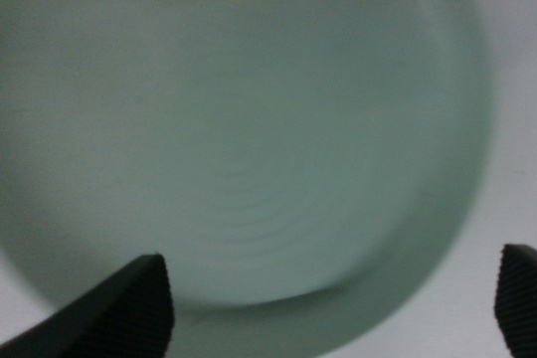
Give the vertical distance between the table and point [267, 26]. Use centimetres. 0.0 centimeters
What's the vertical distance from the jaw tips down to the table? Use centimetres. 6.9 centimeters
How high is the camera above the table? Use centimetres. 17.6 centimeters
